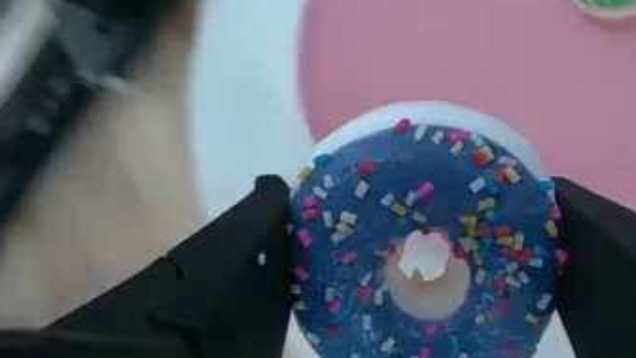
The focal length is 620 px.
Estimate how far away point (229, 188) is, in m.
0.34
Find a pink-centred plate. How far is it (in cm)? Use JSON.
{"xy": [443, 21], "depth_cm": 28.3}
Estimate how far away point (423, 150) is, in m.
0.09
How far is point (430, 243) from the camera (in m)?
0.09
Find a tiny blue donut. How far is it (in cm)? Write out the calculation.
Location: (423, 211)
Endpoints: (294, 261), (563, 261)
Span in pixels = 563 - 294 = 269 px
True span ≈ 4.0 cm
Distance = focal length · true span / span in pixels = 620 · 4.0 / 269 = 9.2 cm
